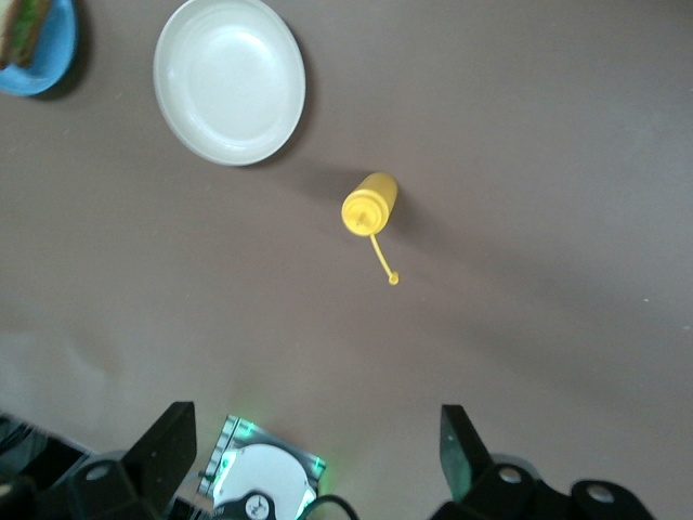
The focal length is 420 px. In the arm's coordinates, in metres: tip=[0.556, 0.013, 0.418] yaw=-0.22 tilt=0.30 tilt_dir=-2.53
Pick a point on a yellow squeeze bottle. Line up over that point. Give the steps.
Yellow squeeze bottle: pixel (366, 208)
Going straight down, the gripper lands at: (402, 203)
Error right in the image: about -0.024 m
Error up in the image: about 0.024 m
Image right, in the arm's axes = (cos(yaw), sin(yaw)) = (cos(-0.22), sin(-0.22)) = (0.976, -0.218)
Image up, in the arm's axes = (-sin(yaw), cos(yaw)) = (0.218, 0.976)
Move = error right * image right + error up * image up = -0.024 * (0.976, -0.218) + 0.024 * (0.218, 0.976) = (-0.018, 0.029) m
Goal = tip + move = (0.556, 0.013) + (-0.018, 0.029) = (0.538, 0.042) m
Distance to move = sqrt((-0.018)^2 + 0.029^2) = 0.034 m
Lined up to begin with (within 0.02 m)? 0.034 >= 0.02, so no
